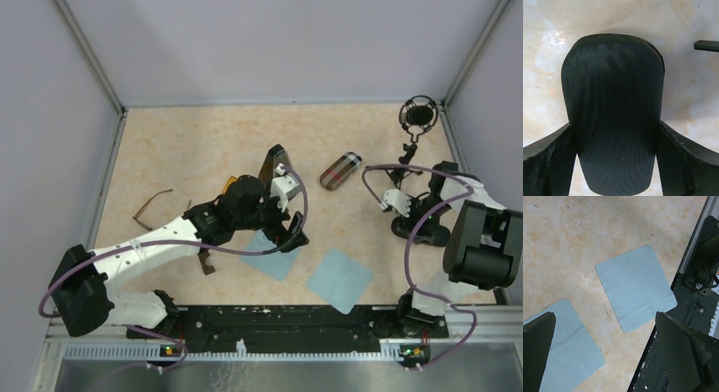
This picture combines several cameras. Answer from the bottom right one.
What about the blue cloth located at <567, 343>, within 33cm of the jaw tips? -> Yep
